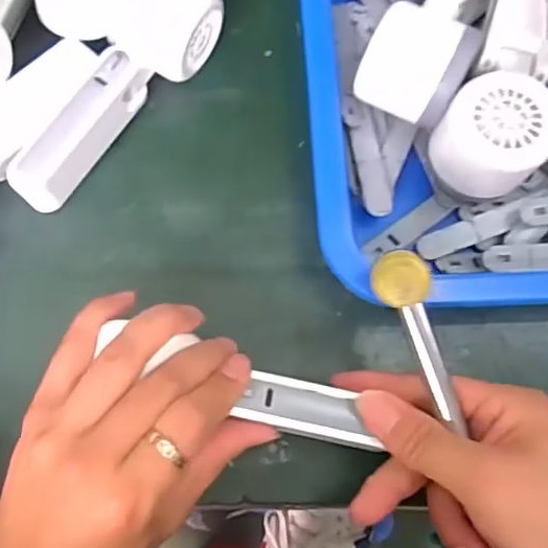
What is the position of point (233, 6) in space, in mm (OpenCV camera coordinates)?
(-28, -185, 398)

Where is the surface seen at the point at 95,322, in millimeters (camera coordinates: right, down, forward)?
(-87, 24, 280)

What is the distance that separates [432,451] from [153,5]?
286mm

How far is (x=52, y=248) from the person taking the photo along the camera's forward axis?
0.341 meters

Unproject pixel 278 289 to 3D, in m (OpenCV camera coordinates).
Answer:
(0.002, 0.009, 0.350)

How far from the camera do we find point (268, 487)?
12.39 inches

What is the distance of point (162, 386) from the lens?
25.1 centimetres

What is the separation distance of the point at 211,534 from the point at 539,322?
2.664ft

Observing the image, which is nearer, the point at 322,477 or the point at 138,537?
the point at 138,537

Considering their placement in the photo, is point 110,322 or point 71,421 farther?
point 110,322

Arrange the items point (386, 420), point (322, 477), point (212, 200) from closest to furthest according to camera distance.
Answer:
point (386, 420) < point (322, 477) < point (212, 200)

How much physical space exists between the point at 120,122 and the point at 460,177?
0.674 feet

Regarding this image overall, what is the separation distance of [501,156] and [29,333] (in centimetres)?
27.7

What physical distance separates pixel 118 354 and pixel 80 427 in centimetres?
3.4

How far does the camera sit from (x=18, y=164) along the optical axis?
1.020 feet

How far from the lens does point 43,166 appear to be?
1.027 feet

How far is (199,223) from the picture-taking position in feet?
1.168

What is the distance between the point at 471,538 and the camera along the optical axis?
260 millimetres

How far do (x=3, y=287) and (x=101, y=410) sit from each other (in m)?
0.136

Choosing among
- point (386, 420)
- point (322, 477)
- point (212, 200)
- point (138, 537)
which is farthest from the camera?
point (212, 200)

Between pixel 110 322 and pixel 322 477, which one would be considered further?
pixel 322 477

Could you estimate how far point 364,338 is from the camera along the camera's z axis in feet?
1.095

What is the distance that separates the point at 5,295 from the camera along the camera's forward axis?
33.5 cm
